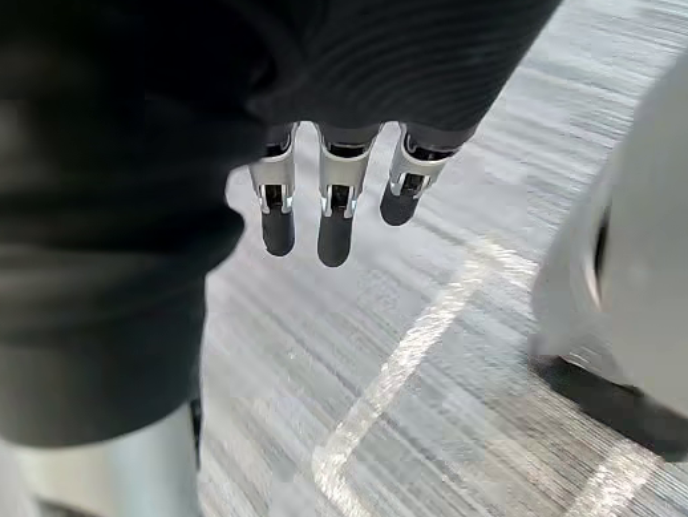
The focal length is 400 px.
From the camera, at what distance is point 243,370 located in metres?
0.67

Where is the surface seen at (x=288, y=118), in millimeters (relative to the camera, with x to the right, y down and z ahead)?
(-10, -26, 74)

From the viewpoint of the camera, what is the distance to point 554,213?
57.3 centimetres

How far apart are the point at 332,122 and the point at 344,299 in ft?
1.88

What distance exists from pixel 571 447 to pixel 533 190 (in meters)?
0.33

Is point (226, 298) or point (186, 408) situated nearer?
point (186, 408)

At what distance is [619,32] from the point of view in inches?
24.68

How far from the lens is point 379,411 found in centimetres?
56.9

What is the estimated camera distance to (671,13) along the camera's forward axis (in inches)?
24.01

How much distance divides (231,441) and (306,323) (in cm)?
22.9

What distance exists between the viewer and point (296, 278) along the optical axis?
687mm

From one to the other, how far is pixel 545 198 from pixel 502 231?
0.231 feet

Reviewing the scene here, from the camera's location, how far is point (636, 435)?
46.7cm

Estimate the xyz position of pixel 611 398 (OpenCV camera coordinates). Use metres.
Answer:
(0.303, 0.159, 0.485)

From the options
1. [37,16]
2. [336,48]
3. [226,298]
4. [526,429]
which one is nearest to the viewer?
[37,16]

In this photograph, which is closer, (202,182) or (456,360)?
(202,182)

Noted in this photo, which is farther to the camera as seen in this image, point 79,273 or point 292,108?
point 292,108

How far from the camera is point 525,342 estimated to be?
532 millimetres

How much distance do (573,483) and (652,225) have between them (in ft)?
1.34

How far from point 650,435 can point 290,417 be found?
445mm

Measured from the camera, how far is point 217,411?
2.186 ft

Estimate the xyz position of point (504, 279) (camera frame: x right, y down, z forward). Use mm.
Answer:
(215, 29, 567)

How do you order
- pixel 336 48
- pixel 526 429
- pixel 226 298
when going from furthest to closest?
pixel 226 298 → pixel 526 429 → pixel 336 48
